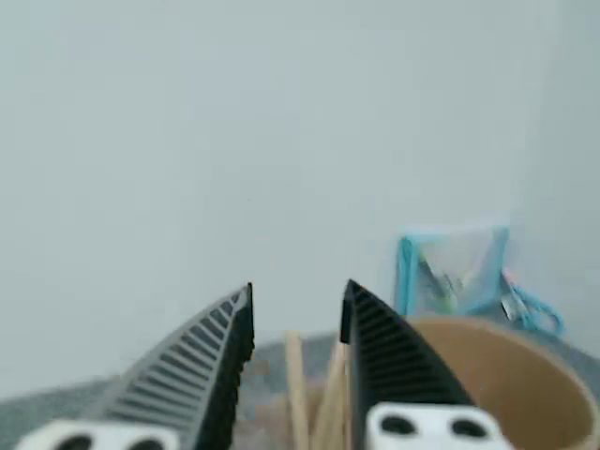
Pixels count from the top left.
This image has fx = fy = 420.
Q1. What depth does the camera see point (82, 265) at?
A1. 14.2 inches

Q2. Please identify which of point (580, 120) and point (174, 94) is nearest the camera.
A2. Point (174, 94)

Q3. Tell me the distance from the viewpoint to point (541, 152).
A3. 22.3 inches

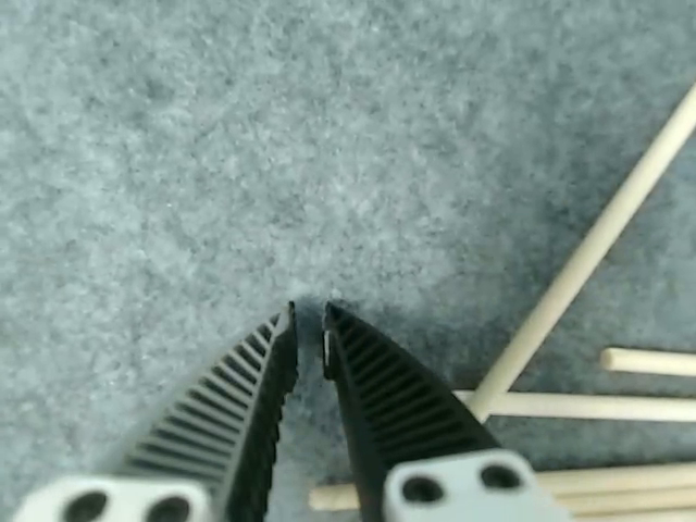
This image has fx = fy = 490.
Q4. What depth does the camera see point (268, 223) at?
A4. 4.6 inches

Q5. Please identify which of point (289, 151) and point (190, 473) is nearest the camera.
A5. Point (190, 473)

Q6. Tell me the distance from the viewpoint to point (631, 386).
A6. 4.9 inches

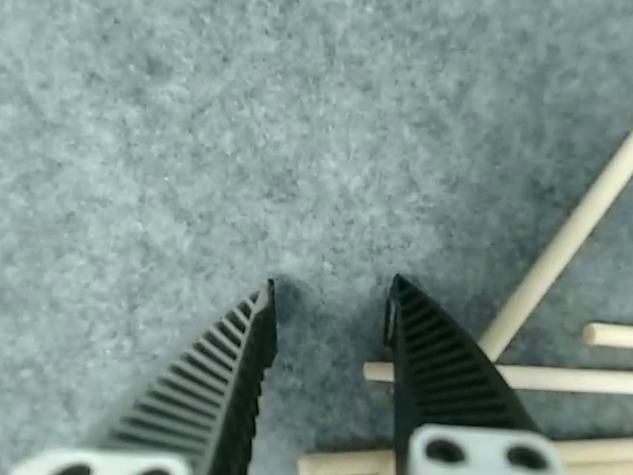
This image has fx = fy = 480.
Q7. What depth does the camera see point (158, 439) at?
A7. 3.1 inches

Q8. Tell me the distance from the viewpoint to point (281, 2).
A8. 4.3 inches

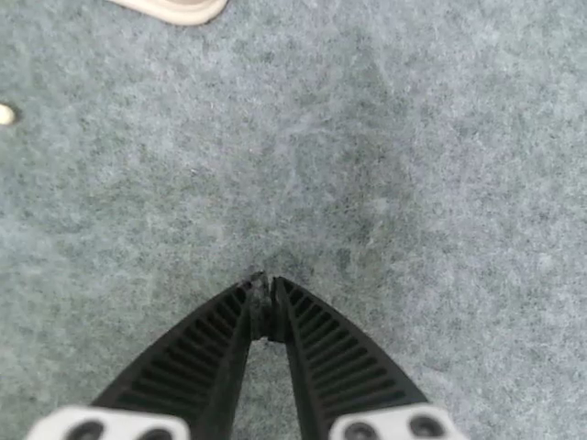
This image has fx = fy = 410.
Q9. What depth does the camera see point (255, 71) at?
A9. 6.1 inches

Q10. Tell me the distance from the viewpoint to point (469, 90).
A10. 7.3 inches

